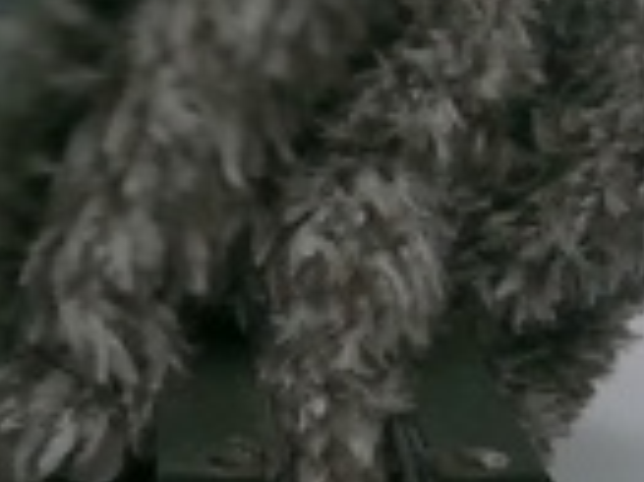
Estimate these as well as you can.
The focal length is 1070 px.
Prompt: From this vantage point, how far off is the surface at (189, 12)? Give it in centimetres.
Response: approximately 8.7 cm

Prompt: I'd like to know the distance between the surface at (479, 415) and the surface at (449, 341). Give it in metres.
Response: approximately 0.013 m

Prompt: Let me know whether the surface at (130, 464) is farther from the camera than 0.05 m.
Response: yes

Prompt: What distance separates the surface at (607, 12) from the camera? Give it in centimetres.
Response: approximately 10.3 cm

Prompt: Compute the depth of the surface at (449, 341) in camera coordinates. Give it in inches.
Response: approximately 3.8 in

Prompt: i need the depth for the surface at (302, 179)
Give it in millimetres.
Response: approximately 94 mm

